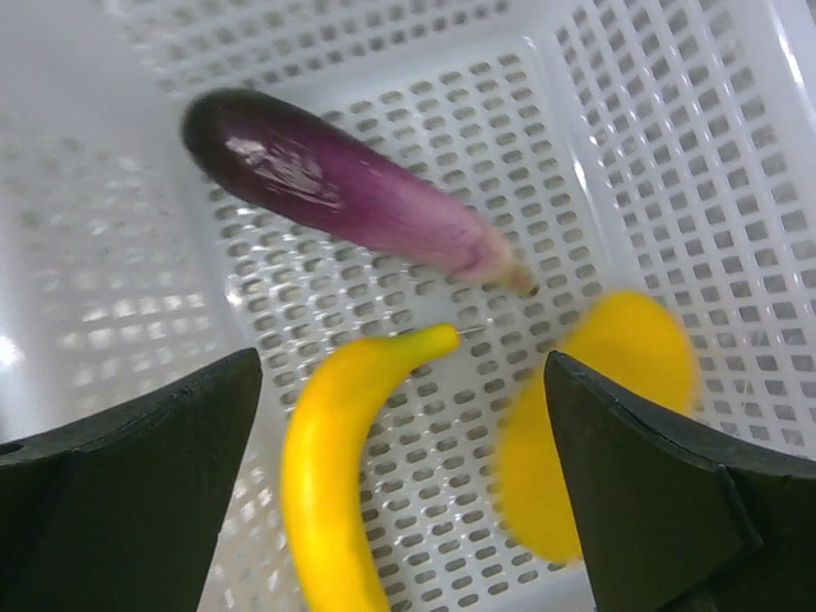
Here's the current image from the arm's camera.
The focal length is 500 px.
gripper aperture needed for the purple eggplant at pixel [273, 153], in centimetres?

About 3.8 cm

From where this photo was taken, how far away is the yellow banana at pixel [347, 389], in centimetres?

About 21.4 cm

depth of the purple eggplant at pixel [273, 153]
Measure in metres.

About 0.196 m

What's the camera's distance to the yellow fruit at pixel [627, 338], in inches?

About 9.1 in

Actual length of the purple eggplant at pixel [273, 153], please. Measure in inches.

About 6.0 in

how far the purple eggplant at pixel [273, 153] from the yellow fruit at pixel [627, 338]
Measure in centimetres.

About 17.5 cm

